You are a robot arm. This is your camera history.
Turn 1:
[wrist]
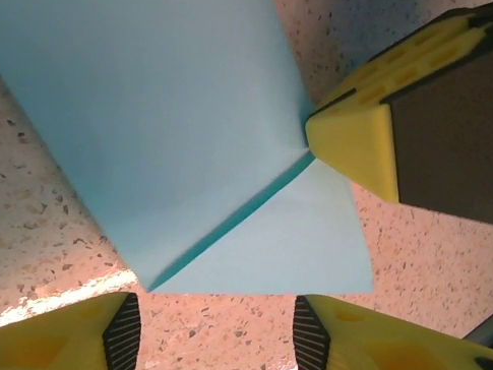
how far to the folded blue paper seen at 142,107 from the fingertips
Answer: 7.0 cm in a straight line.
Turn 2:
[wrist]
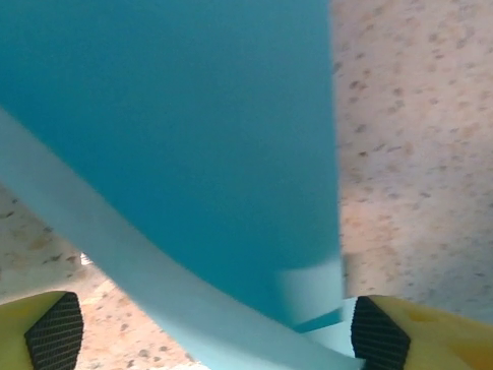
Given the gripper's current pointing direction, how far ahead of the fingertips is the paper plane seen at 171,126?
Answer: Close to 2.0 cm.
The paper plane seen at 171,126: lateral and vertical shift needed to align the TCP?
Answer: Adjust 1.1 cm to the left and 3.8 cm up.
